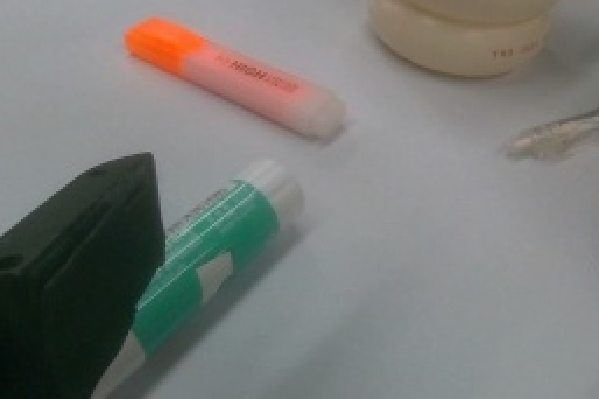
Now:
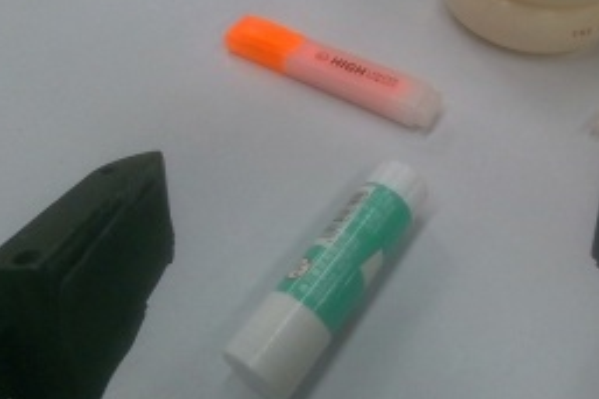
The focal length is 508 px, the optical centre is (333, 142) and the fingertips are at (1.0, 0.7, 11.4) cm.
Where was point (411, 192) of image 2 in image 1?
[280, 193]
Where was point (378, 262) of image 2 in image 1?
[227, 267]
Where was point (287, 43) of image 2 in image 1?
[189, 45]
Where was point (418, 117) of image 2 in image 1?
[315, 126]
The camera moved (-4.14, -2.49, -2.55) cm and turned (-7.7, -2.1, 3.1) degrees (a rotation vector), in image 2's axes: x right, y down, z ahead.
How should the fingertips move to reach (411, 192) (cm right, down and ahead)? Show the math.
Match in image 1: (280, 193)
Lens distortion: small
Corrected for the turn = (280, 193) rotated by (7.7, 2.1, -3.1) degrees = (300, 127)
Parallax in x = 300 - 411 = -111 px
Pixels from centre = 300 - 333 = -33 px
Depth = (focal length · move right - pixels from centre · move ahead) / parallax = (508 · (-4.14) - (-33) · (-2.55)) / (-111) = (-2103.12 - 84.15) / (-111) = -2187.27 / (-111) = 19.7 cm
Right of the camera = (x - centre x) · depth / focal length = (411 - 333) · 19.7 / 508 = 3.0 cm
Down from the camera = (y - centre y) · depth / focal length = (192 - 142) · 19.7 / 508 = 1.9 cm
From the fingertips = (right, down, depth) - fingertips = (3.0, 1.9, 19.7) - (1.0, 0.7, 11.4) = (2.0, 1.2, 8.3) cm
If I closed now, would that point be between the fingertips? no
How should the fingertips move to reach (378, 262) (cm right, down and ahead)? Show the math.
Match in image 1: (227, 267)
Lens distortion: small
Corrected for the turn = (227, 267) rotated by (7.7, 2.1, -3.1) degrees = (253, 201)
Parallax in x = 253 - 378 = -125 px
Pixels from centre = 253 - 333 = -80 px
Depth = (focal length · move right - pixels from centre · move ahead) / parallax = (508 · (-4.14) - (-80) · (-2.55)) / (-125) = (-2103.12 - 204) / (-125) = -2307.12 / (-125) = 18.5 cm
Right of the camera = (x - centre x) · depth / focal length = (378 - 333) · 18.5 / 508 = 1.6 cm
Down from the camera = (y - centre y) · depth / focal length = (262 - 142) · 18.5 / 508 = 4.4 cm
From the fingertips = (right, down, depth) - fingertips = (1.6, 4.4, 18.5) - (1.0, 0.7, 11.4) = (0.6, 3.7, 7.1) cm
If I closed now, would that point be between the fingertips? no
